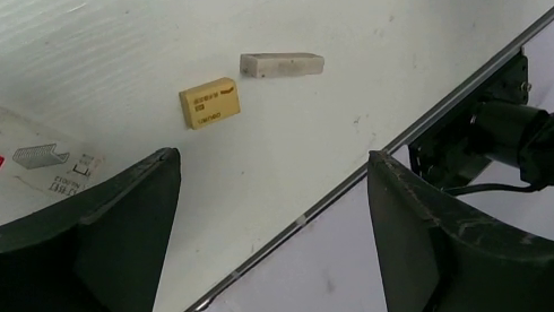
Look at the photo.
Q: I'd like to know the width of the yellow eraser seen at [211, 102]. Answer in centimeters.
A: 3.3
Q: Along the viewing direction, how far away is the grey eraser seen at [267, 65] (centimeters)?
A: 27.2
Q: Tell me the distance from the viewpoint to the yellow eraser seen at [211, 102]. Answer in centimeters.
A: 26.3
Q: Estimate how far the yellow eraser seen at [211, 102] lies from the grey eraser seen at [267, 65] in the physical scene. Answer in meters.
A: 0.041
